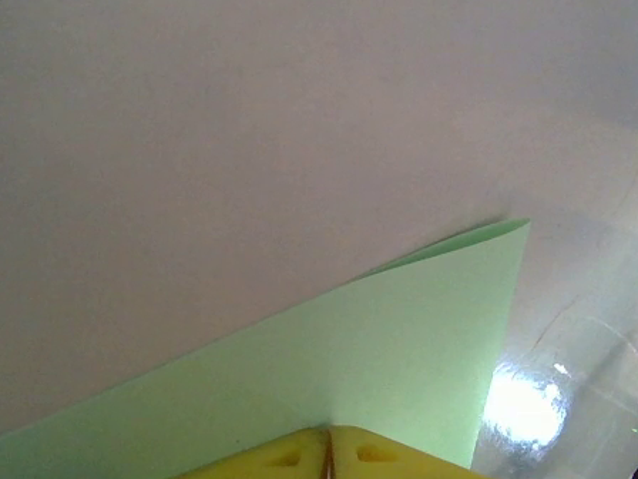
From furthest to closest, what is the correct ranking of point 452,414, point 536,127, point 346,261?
point 452,414 > point 536,127 > point 346,261

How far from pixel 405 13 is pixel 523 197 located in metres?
0.053

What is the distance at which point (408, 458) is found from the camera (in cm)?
7.7

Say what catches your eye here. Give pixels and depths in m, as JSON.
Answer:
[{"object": "paper", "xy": [286, 377], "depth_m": 0.080}]

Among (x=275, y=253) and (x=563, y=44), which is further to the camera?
(x=563, y=44)

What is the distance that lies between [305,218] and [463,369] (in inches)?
2.54

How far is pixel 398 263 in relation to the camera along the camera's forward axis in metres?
0.089

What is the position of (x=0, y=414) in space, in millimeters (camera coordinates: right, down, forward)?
(-31, 17, 53)

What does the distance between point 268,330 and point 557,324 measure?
10.6 cm

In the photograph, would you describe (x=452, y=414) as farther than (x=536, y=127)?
Yes

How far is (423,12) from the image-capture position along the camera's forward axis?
0.234 ft

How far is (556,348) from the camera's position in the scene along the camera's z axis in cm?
15.7

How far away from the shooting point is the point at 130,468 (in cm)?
6.7

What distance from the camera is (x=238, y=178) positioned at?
0.202 ft

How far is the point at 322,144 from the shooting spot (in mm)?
68

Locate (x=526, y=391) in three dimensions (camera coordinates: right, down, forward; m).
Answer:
(0.056, 0.041, 0.152)

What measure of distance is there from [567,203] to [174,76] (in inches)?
3.94

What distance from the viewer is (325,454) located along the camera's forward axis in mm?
81
